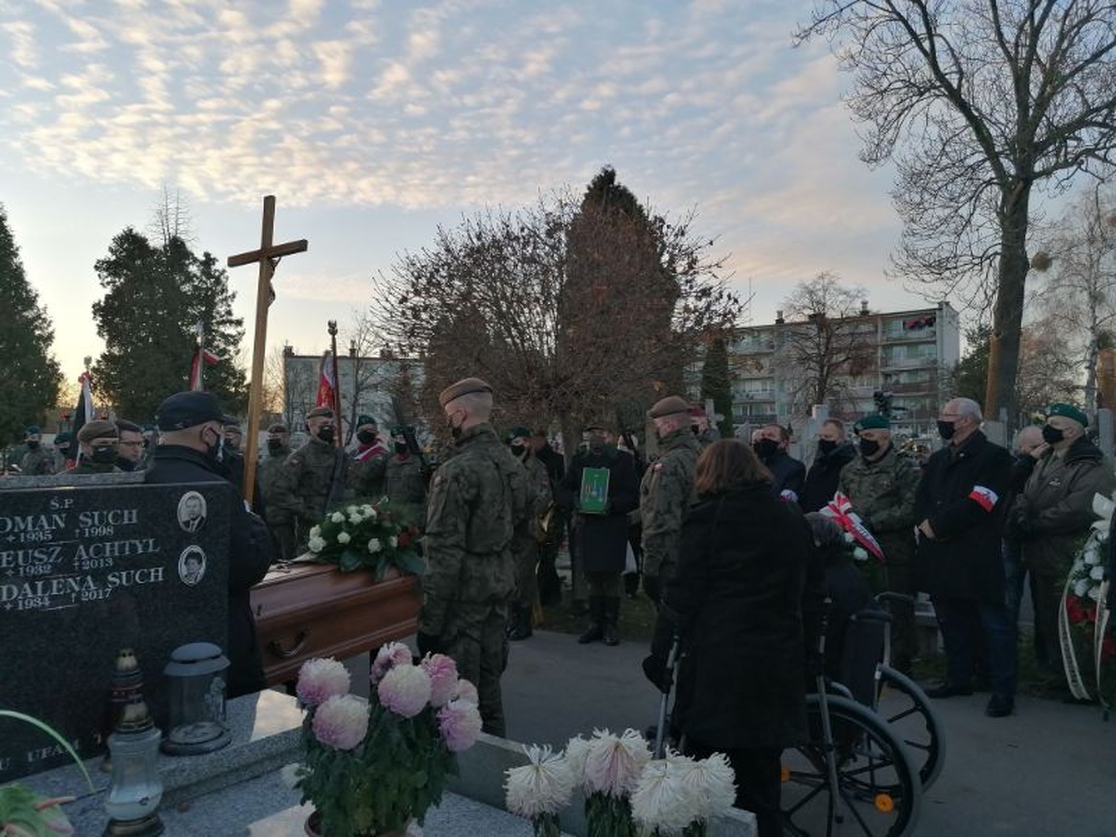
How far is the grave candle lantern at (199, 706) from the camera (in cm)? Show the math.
Edge pixels: (196, 642), (195, 755)
Actual size ≈ 39.0 cm
Size in the image = √((196 − 195)² + (755 − 642)²) = 113 px
Focal length ≈ 800 px
Distance from the camera = focal length × actual size ÷ size in the image = 800 × 39.0 ÷ 113 = 276.1 cm
